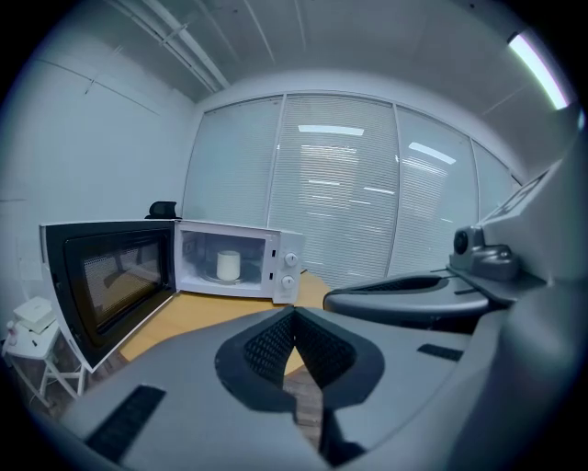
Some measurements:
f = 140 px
**closer to camera: the surface at (221, 294) or the surface at (295, 220)?**
surface at (221, 294)

**closer to camera: the surface at (314, 135) or the surface at (317, 304)?**
surface at (317, 304)

**closer to camera: the surface at (313, 327) or the surface at (405, 156)?**
surface at (313, 327)

**What is the distance between the camera and the surface at (253, 183)? Report lengths in mm. Leave out the unit.**
1229

**What is the distance between the surface at (313, 327) and the surface at (314, 135), measured point to point? Report lengths in mm. Leave out the unit.**
1430

**how far between the surface at (405, 156) and the surface at (317, 304)
Report lengths in mm. Leave out the unit.**
1407

**how far is the surface at (295, 220) from the surface at (253, 183) in real life
Report lengths in mm. Leave out the unit.**
537

